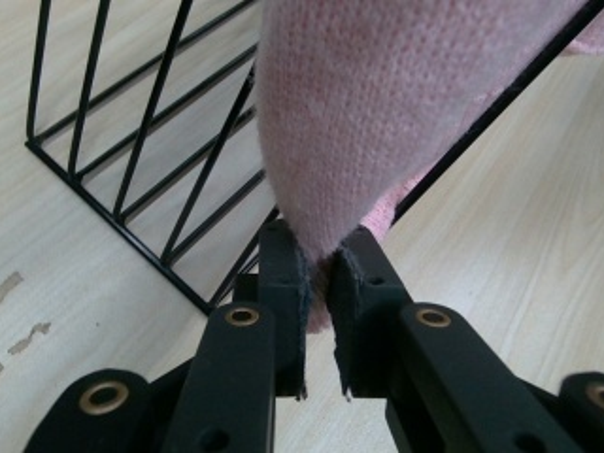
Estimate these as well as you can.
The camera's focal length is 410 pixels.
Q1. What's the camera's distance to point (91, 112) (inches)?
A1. 8.7

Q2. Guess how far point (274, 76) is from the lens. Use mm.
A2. 76

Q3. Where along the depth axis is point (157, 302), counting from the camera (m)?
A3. 0.190

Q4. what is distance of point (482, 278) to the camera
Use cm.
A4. 23.9

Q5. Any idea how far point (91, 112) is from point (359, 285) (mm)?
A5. 206

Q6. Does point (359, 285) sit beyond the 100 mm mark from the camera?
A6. No

